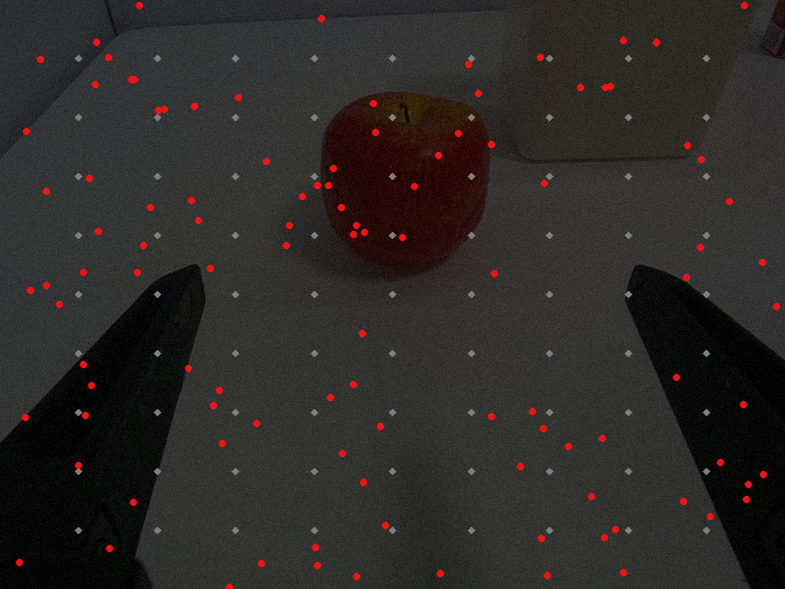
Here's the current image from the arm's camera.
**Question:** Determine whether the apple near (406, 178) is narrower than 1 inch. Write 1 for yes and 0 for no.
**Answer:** 0

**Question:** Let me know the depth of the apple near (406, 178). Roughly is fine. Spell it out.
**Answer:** Nine inches

